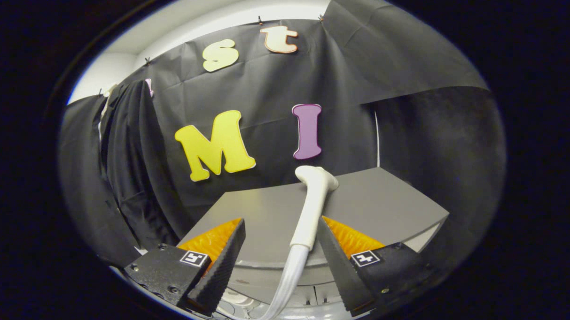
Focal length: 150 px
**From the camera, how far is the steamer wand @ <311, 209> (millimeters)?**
211 millimeters

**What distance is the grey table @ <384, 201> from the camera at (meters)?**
0.237 meters

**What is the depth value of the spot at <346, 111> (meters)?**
0.628 meters

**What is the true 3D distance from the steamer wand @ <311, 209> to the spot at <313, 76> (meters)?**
0.674 meters

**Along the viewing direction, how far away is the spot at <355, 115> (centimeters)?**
61.6 centimeters

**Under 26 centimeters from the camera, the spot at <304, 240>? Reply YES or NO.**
YES

